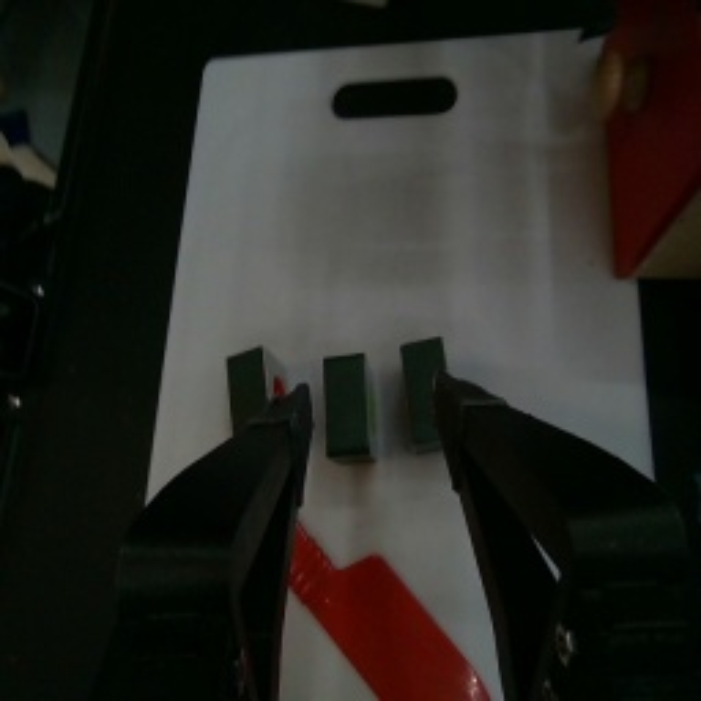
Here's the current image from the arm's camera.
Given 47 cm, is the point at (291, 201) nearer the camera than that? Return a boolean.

True

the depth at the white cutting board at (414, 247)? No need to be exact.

24 cm.

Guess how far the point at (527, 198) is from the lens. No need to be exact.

24 cm.

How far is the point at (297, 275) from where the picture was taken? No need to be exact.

24 cm.

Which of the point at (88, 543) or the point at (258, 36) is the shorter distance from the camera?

The point at (88, 543).

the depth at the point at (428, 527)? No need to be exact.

21 cm.

